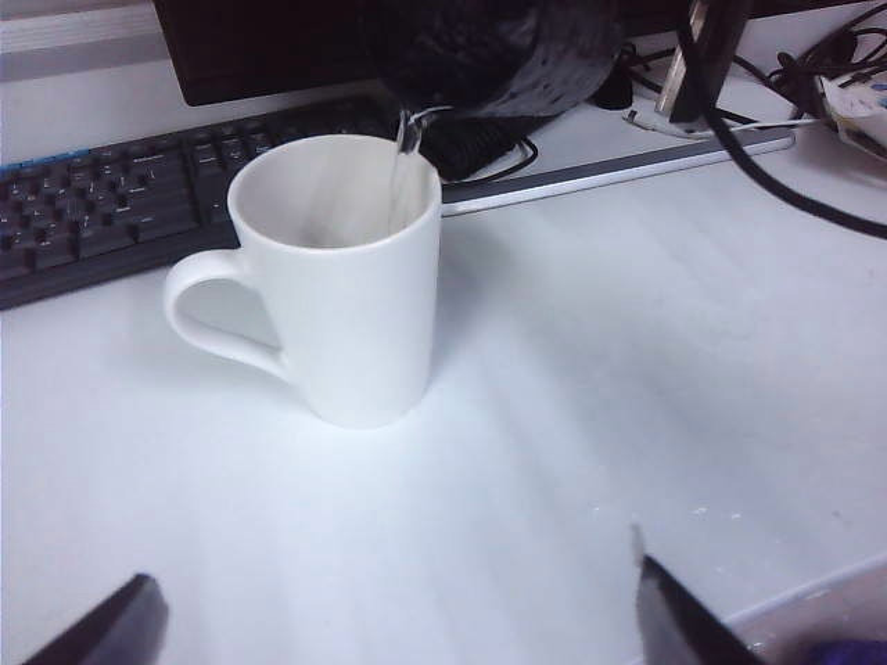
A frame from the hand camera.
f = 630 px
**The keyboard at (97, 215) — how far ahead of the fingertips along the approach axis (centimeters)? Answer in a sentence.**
For the fingertips to be even with the keyboard at (97, 215), the arm must advance 32.2 cm.

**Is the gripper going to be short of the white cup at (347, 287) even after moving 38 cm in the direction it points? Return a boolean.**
false

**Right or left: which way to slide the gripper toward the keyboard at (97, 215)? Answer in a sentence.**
From the hand's current position, the keyboard at (97, 215) is to the left.

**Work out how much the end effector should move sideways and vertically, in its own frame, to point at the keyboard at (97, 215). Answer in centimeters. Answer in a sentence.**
To line the gripper up with the keyboard at (97, 215) in its own frame, it should move 22.2 cm left and 5.0 cm down.

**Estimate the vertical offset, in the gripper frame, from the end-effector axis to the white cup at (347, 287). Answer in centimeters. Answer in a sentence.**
The up/down move of the end effector in its own frame that lines it up with the white cup at (347, 287) is 2.3 cm down.

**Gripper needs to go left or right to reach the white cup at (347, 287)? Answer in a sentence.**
To grasp the white cup at (347, 287), the jaws have to slide left.

